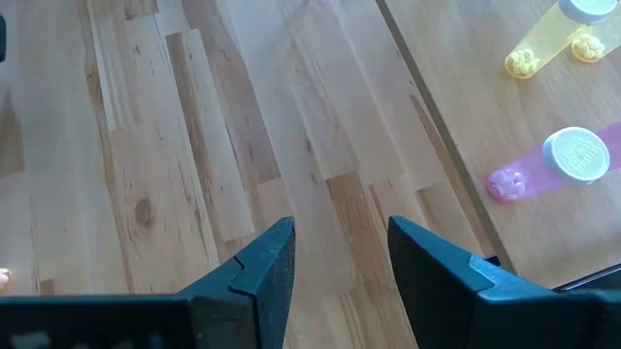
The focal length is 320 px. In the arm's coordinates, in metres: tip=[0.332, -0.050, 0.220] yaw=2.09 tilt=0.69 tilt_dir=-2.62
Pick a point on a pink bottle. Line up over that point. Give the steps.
Pink bottle: pixel (572, 154)
Spot straight below the gripper: (327, 265)
Offset right in the picture ≈ 0.105 m
Offset up in the picture ≈ 0.037 m
Picture right, in the arm's axes = (cos(yaw), sin(yaw)) = (cos(2.09), sin(2.09)) = (-0.496, 0.868)
Picture up, in the arm's axes = (-sin(yaw), cos(yaw)) = (-0.868, -0.496)
Move = offset right · picture right + offset up · picture up = 0.105 · (-0.496, 0.868) + 0.037 · (-0.868, -0.496) = (-0.084, 0.073) m
New position = tip + move = (0.332, -0.050) + (-0.084, 0.073) = (0.248, 0.023) m
Length of the move = √((-0.084)² + 0.073²) = 0.111 m
Lined up already (within 0.02 m)? 0.111 ≥ 0.02, so no
